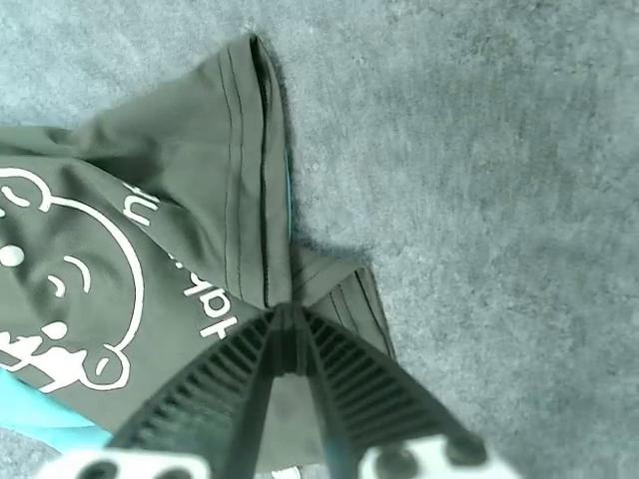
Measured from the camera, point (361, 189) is 9.5 inches away.
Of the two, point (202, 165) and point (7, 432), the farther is point (7, 432).
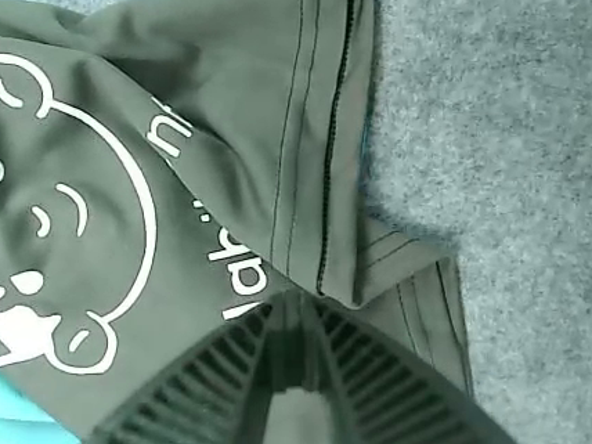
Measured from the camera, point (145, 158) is 9.2 inches away.
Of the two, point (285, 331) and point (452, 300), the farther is point (452, 300).
